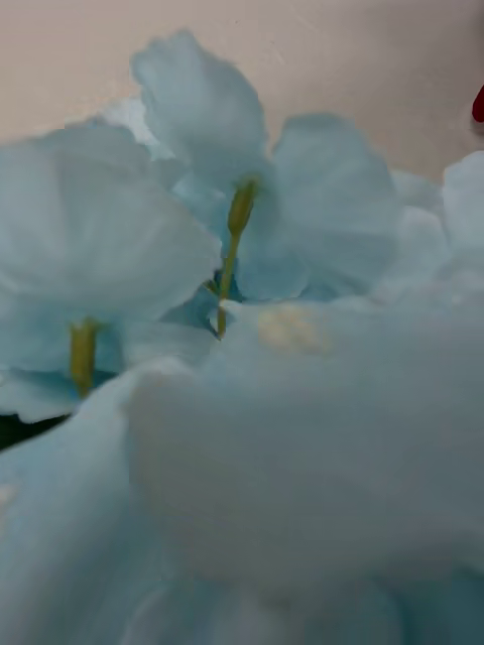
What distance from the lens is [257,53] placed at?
0.134 metres

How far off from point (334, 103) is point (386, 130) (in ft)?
0.064

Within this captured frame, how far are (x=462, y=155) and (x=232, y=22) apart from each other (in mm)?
90

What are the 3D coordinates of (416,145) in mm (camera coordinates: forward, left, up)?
(127, -57, 57)

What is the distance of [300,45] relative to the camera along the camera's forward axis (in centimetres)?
13.3

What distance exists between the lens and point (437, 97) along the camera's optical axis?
12.8 centimetres

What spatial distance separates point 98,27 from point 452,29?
0.121 m

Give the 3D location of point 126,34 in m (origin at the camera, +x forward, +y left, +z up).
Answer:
(0.138, 0.040, 0.102)

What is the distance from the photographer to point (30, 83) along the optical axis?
13.9cm

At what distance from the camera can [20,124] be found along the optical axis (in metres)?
0.138

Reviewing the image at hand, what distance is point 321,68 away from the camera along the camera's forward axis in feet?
0.432

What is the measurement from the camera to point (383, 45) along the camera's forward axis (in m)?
0.131

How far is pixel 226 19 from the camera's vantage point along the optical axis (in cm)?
13.6

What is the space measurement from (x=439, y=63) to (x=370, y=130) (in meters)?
0.032

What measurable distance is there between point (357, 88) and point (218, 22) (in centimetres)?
5.4

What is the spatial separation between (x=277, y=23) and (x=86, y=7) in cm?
6.9

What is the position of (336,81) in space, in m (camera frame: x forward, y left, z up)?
(0.131, -0.032, 0.081)

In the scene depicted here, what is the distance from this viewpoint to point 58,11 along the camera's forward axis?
0.141m
